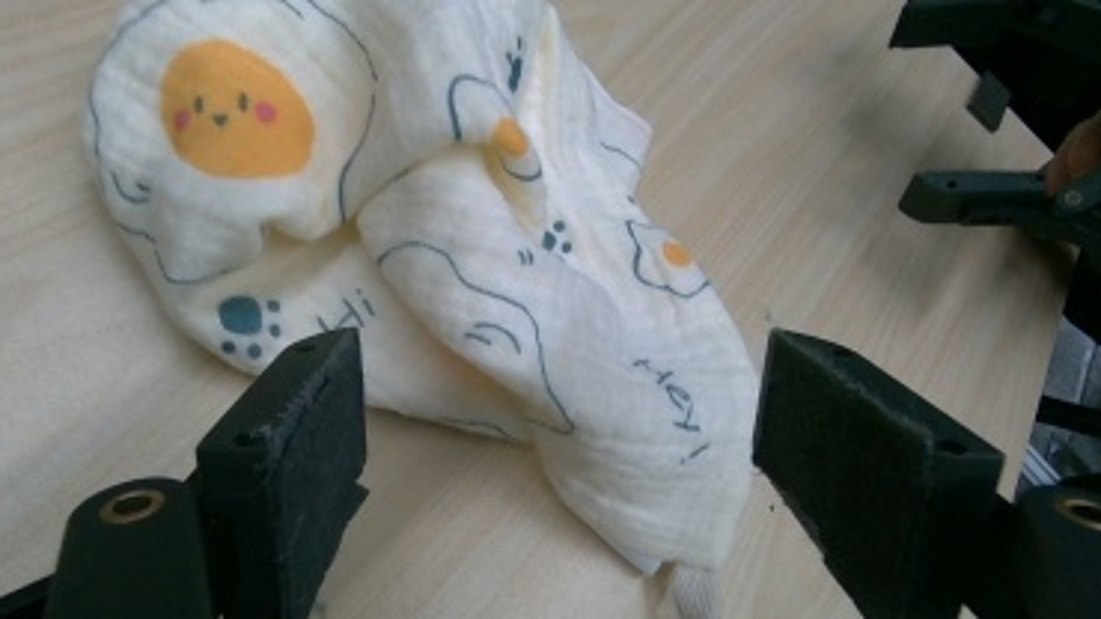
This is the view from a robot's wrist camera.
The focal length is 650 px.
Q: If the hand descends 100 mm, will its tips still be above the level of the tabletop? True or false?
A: false
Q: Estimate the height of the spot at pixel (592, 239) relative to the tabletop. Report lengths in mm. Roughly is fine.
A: 16
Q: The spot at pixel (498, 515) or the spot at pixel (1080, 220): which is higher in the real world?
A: spot at pixel (1080, 220)
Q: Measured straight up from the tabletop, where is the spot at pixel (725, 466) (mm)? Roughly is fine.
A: 26
